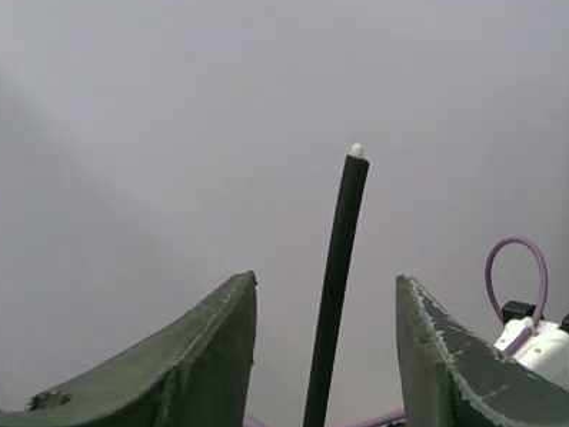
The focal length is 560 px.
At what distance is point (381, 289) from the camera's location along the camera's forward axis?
811 mm

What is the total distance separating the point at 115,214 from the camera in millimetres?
827

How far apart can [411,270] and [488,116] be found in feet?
0.80

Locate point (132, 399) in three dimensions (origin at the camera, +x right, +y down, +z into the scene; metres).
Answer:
(-0.019, 0.023, 0.074)

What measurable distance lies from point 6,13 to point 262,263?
0.47 meters

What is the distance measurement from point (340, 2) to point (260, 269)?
1.271 ft

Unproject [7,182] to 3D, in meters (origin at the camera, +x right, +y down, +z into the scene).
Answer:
(-0.386, -0.045, 0.830)

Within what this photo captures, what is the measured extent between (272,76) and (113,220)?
31.2cm

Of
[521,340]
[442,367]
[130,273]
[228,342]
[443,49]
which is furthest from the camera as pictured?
[130,273]

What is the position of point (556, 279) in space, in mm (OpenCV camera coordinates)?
(396, 97, 773)

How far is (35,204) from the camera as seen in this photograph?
838mm

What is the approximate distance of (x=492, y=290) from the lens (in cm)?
72.7

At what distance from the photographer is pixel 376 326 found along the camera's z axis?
2.731 feet

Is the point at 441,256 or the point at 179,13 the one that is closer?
the point at 179,13

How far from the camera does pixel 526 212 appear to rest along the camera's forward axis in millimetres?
744

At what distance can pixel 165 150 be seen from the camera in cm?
78.4

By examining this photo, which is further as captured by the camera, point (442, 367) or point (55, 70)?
point (55, 70)

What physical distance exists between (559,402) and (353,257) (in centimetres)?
73.8

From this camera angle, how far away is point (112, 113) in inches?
30.53

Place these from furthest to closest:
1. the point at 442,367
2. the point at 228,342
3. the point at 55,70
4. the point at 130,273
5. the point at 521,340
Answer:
the point at 130,273 > the point at 55,70 > the point at 521,340 > the point at 228,342 > the point at 442,367

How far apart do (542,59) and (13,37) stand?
2.247 ft

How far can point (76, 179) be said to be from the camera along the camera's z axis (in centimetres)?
81.5

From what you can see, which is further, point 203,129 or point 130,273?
point 130,273
